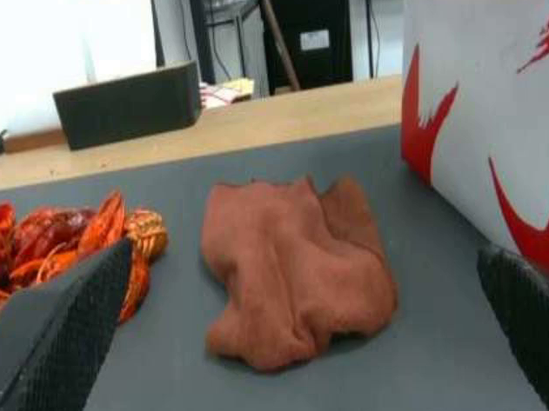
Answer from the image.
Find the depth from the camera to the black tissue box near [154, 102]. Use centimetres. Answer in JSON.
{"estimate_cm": 72.4}
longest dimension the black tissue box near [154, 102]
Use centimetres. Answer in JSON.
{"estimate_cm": 23.9}
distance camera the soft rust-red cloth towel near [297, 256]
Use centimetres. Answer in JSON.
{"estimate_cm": 28.6}
